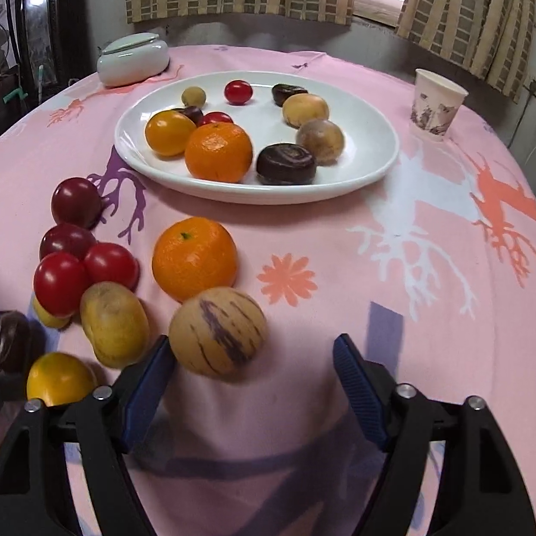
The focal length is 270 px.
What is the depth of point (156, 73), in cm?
35.1
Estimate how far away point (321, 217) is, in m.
0.17
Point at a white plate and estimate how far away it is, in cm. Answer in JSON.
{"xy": [372, 145], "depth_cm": 20.5}
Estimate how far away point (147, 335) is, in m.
0.11
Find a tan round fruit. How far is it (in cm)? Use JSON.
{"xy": [216, 331], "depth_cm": 9.3}
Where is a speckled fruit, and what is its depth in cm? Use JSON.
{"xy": [322, 137], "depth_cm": 17.8}
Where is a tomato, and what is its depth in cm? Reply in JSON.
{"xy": [61, 277], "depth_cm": 9.9}
